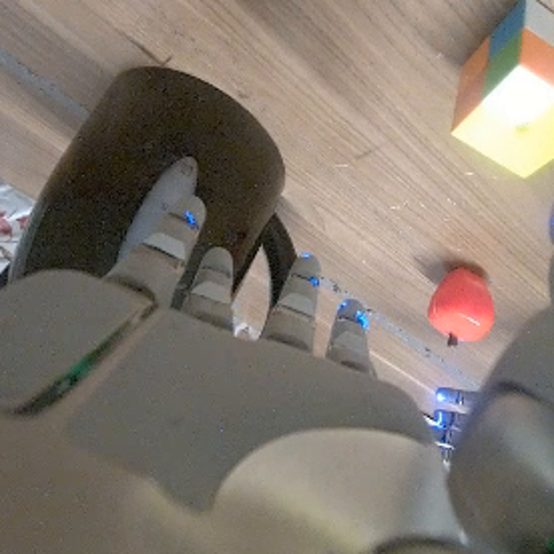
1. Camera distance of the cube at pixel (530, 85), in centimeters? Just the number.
19.3
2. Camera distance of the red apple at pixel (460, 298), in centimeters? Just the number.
39.2
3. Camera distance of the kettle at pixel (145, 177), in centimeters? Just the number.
28.0
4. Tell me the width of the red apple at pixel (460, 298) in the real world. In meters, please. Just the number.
0.053
